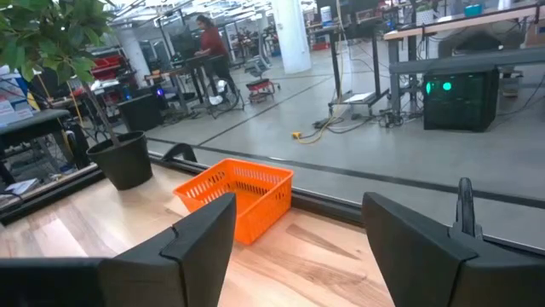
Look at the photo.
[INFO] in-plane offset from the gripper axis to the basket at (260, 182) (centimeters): left by 3, down by 13
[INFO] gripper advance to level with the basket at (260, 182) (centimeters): 29
